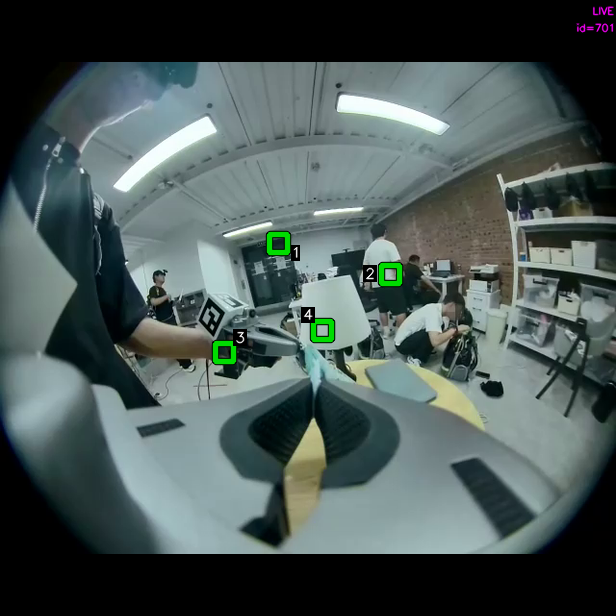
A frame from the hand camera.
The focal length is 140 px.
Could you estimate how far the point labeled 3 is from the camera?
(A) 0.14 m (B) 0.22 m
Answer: (B)
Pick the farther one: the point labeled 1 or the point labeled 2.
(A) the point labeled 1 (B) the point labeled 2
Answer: (A)
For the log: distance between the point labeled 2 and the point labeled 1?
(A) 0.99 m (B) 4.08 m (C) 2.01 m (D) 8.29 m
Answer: (B)
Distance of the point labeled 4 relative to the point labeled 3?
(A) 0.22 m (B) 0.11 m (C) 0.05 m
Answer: (A)
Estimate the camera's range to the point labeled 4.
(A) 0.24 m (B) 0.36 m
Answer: (B)
